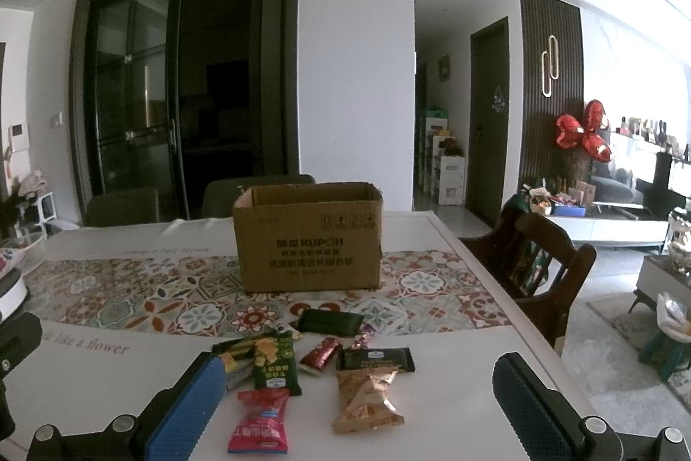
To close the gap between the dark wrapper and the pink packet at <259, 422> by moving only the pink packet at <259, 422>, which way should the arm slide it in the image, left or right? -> Right.
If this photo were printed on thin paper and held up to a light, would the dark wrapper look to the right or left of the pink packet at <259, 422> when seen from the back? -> Left.
